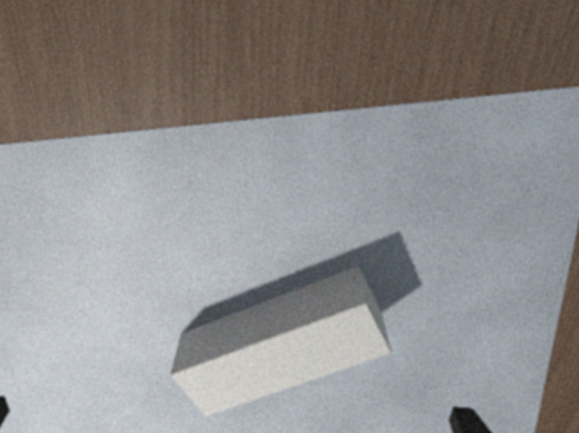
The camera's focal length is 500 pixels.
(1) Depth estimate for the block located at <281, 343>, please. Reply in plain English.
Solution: From the lens, the block located at <281, 343> is about 23.9 cm away.
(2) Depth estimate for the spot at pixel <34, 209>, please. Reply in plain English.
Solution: From the lens, the spot at pixel <34, 209> is about 23.5 cm away.
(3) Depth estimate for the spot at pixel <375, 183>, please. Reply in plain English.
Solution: From the lens, the spot at pixel <375, 183> is about 22.9 cm away.
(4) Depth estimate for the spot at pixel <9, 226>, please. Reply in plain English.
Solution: From the lens, the spot at pixel <9, 226> is about 24.0 cm away.
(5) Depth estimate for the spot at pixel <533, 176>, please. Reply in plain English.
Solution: From the lens, the spot at pixel <533, 176> is about 22.7 cm away.
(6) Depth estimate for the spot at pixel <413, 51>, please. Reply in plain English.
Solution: From the lens, the spot at pixel <413, 51> is about 19.9 cm away.
